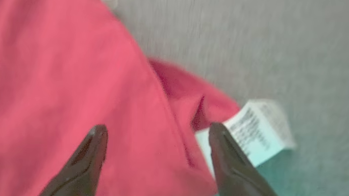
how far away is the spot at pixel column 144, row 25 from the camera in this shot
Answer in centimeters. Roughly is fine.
Approx. 17 cm
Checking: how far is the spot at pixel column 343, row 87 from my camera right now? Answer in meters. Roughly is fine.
Approx. 0.13 m
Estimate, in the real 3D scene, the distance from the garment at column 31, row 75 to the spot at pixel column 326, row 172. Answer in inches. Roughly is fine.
Approx. 6 in
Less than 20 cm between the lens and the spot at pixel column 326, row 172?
Yep
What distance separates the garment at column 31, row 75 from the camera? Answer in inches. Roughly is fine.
Approx. 6 in
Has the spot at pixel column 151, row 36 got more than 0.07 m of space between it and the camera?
Yep
